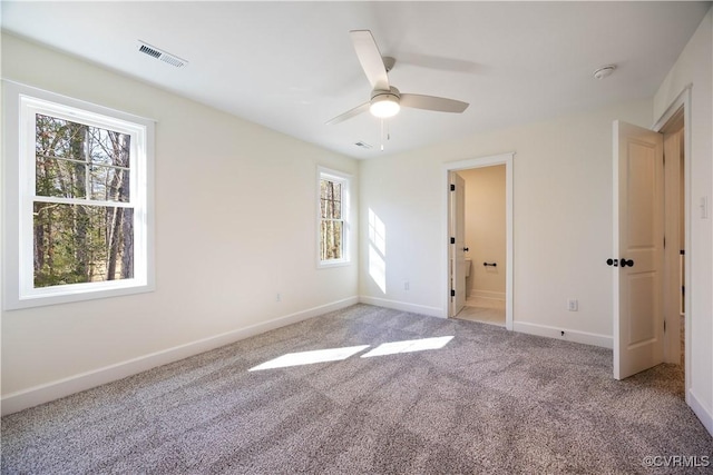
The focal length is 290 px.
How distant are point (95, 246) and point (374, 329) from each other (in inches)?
116

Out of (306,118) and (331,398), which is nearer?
(331,398)

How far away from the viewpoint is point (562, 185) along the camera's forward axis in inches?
128

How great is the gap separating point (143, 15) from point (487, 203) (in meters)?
5.28

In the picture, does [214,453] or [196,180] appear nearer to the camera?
[214,453]

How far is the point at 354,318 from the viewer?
162 inches

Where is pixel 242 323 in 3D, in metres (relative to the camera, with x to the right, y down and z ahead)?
(-1.33, 1.00, 3.33)

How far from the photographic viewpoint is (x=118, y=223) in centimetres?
254

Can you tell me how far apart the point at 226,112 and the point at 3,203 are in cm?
193

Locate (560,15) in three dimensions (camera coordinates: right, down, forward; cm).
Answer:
(125, -136, 175)

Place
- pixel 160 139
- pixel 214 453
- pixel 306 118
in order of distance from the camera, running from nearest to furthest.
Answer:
pixel 214 453 < pixel 160 139 < pixel 306 118

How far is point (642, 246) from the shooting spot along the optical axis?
8.07ft

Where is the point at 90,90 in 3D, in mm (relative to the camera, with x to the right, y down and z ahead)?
(-2124, -1176, 2289)

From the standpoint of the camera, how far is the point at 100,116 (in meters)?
2.35

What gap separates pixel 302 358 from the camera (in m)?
2.79

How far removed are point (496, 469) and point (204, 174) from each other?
3.32 meters

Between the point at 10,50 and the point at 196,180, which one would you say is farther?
the point at 196,180

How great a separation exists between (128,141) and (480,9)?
2.98 m

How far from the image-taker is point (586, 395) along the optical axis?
212cm

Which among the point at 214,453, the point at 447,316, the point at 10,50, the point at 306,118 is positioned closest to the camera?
the point at 214,453

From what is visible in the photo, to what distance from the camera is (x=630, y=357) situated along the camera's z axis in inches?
94.0

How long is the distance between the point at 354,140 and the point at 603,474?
3838 mm

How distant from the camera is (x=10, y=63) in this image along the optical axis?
1.94 meters
